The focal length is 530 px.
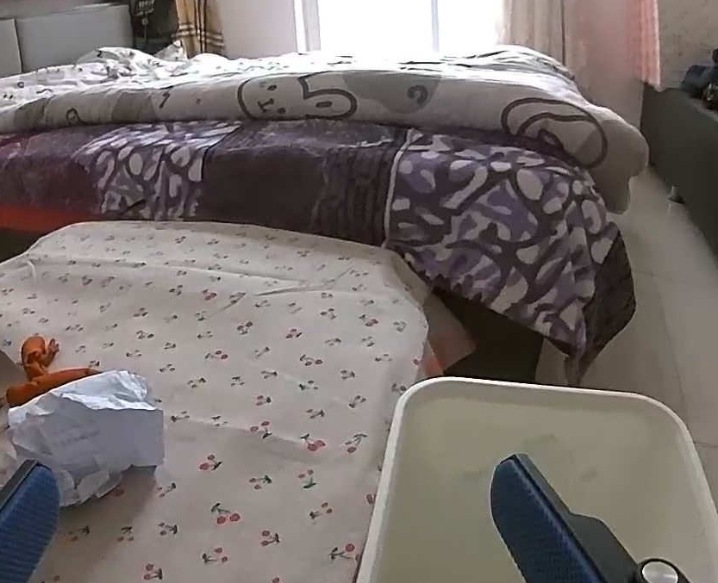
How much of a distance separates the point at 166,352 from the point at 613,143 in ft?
2.027

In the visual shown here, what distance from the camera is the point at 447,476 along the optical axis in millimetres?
422

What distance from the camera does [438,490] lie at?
43.0cm

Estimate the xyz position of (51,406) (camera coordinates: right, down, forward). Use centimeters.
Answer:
(-16.7, 6.3, 25.1)

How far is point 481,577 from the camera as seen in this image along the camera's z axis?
41.6 cm

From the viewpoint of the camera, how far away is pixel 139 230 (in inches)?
25.70

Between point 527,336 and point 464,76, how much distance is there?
0.377 meters

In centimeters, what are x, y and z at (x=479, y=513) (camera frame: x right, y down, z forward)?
(11.3, 19.5, 43.8)

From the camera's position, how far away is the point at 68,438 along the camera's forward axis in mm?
253

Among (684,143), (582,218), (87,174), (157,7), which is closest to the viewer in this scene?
(582,218)

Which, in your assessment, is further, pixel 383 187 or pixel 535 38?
pixel 535 38

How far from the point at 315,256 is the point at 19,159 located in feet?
2.383

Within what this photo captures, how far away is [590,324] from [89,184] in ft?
2.582

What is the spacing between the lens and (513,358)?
72.3 cm

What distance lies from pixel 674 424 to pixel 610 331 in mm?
302

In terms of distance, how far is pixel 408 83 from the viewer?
2.417 feet

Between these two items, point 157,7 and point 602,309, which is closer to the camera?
point 602,309

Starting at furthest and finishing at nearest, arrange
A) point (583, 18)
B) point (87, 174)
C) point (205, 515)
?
1. point (583, 18)
2. point (87, 174)
3. point (205, 515)

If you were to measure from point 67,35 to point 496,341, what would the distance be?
2.254 m

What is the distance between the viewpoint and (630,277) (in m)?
0.621

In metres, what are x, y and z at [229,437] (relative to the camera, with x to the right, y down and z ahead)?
(-0.083, 0.096, 0.332)

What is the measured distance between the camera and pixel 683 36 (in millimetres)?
1575

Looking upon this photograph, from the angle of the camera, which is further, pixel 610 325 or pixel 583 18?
pixel 583 18
